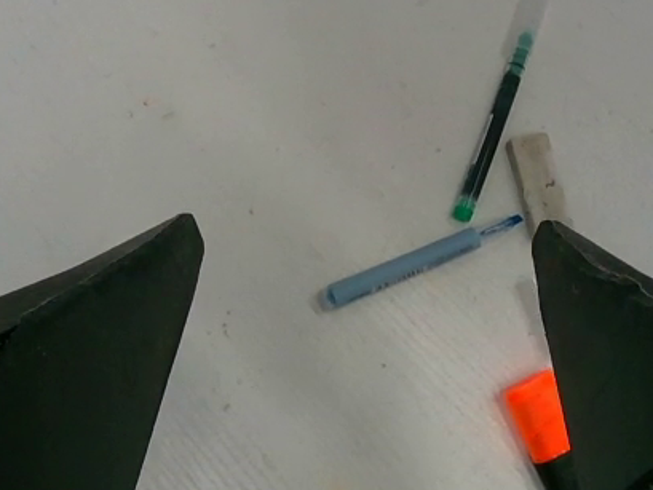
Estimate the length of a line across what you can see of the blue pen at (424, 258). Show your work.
Actual size: about 10.8 cm
Endpoints: (317, 303), (521, 219)
Size in pixels = sqrt((521 - 317)^2 + (303 - 219)^2) = 221 px
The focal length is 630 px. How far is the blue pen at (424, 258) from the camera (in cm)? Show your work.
Distance from the camera = focal length * actual size / size in pixels = 630 * 10.8 / 221 = 30.8 cm
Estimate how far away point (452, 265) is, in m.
0.306
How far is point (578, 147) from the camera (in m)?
0.334
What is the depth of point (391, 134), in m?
0.326
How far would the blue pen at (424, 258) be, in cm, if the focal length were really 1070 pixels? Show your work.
Distance from the camera = focal length * actual size / size in pixels = 1070 * 10.8 / 221 = 52.3 cm
